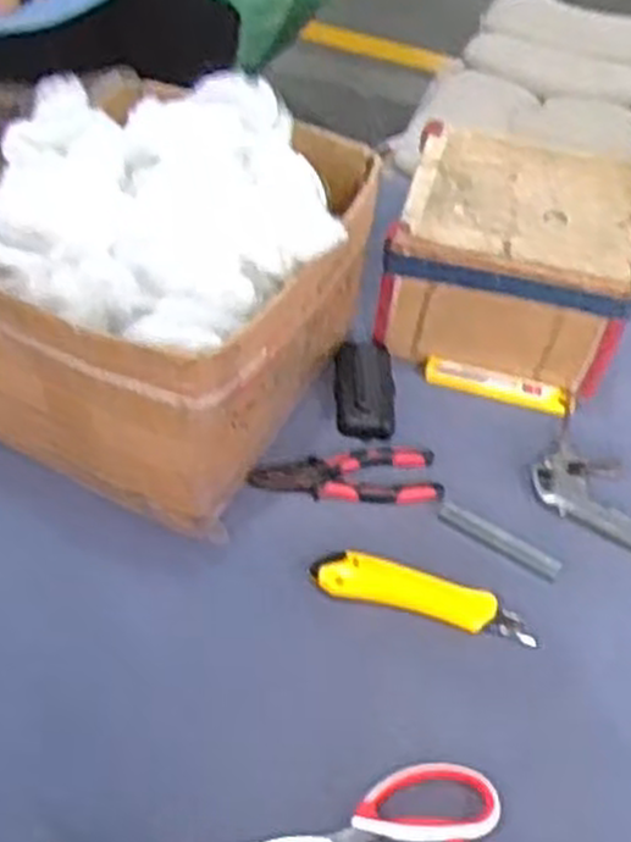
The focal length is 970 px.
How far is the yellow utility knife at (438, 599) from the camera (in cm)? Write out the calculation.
Edge pixels: (310, 565), (522, 621)
Physical size parallel to the image plane ≈ 16.7 cm
Apparent size = √((522 - 310)² + (621 - 565)²) = 219 px
Depth = focal length · physical size / apparent size = 970 · 16.7 / 219 = 74.0 cm
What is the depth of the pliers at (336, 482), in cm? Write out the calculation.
Edge pixels: (248, 482), (439, 483)
Physical size parallel to the image plane ≈ 16.1 cm
Apparent size = √((439 - 248)² + (483 - 482)²) = 191 px
Depth = focal length · physical size / apparent size = 970 · 16.1 / 191 = 81.8 cm
